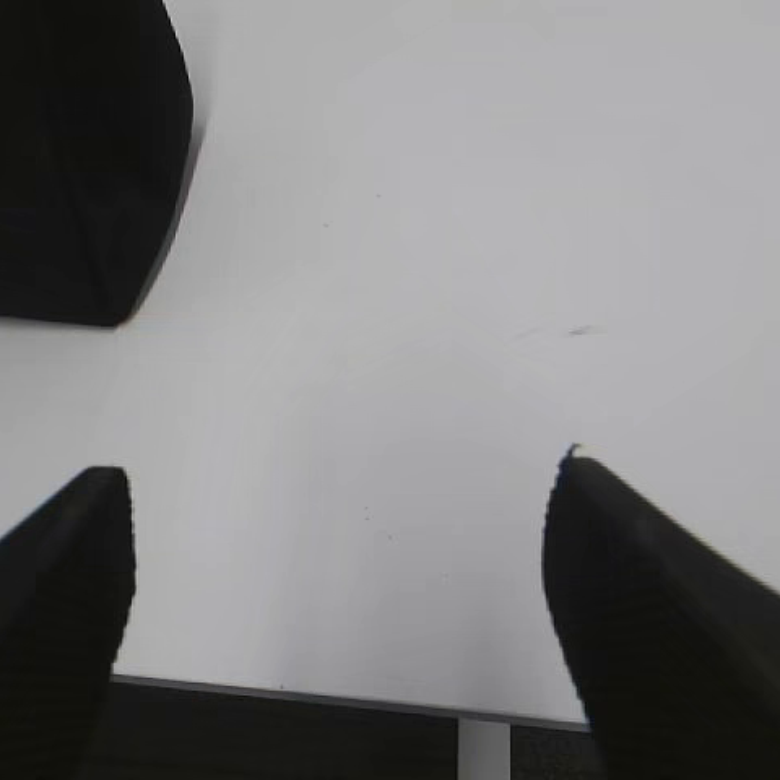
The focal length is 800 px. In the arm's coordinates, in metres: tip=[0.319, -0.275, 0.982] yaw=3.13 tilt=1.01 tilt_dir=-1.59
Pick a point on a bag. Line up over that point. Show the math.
Bag: at (25, 163)
Where the gripper would land: (326, 745)
Error right in the picture ≈ -0.126 m
Error up in the picture ≈ 0.209 m
Picture right, in the arm's axes = (cos(yaw), sin(yaw)) = (cos(3.13), sin(3.13)) = (-1.000, 0.012)
Picture up, in the arm's axes = (-sin(yaw), cos(yaw)) = (-0.012, -1.000)
Move = error right × picture right + error up × picture up = -0.126 × (-1.000, 0.012) + 0.209 × (-0.012, -1.000) = (0.123, -0.211) m
New position = tip + move = (0.319, -0.275) + (0.123, -0.211) = (0.442, -0.486) m
Distance to move = √(0.123² + (-0.211)²) = 0.244 m
Already lined up (within 0.02 m)? 0.244 ≥ 0.02, so no
